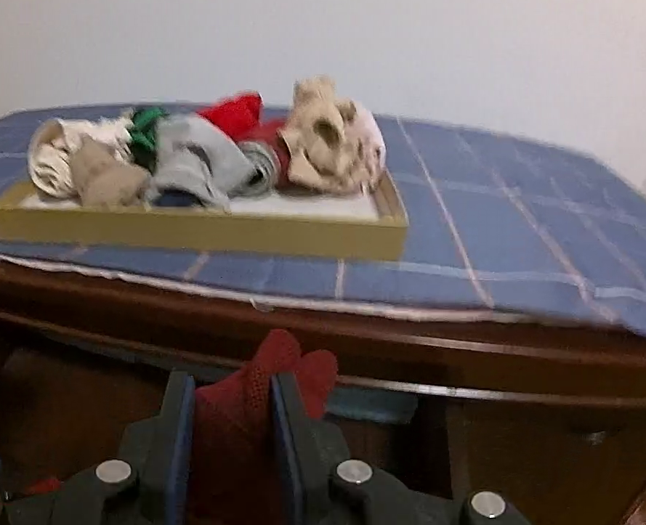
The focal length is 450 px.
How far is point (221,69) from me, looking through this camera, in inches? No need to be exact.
About 28 in from the camera.
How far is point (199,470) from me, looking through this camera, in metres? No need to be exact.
Roughly 0.11 m.
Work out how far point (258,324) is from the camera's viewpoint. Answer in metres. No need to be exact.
The camera is 0.24 m from point (258,324).
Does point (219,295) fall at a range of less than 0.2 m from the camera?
no
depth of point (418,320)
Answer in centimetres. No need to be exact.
I'd say 25 cm.
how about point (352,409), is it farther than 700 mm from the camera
no
